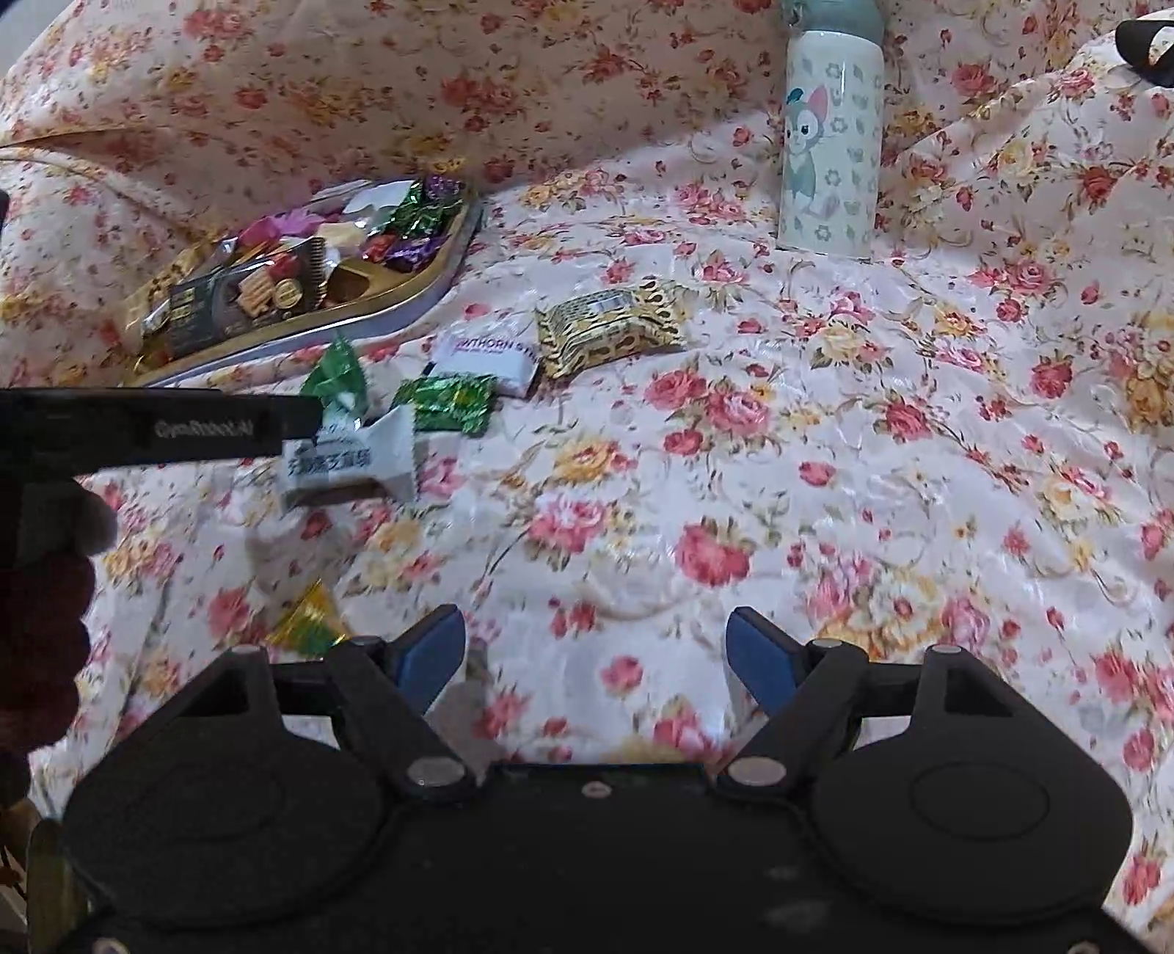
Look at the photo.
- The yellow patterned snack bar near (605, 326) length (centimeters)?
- 7.3 cm
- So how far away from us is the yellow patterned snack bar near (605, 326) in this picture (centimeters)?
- 25.8 cm
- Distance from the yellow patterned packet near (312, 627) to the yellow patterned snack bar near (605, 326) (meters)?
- 0.187 m
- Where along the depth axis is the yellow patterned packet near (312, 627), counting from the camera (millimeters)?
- 180 mm
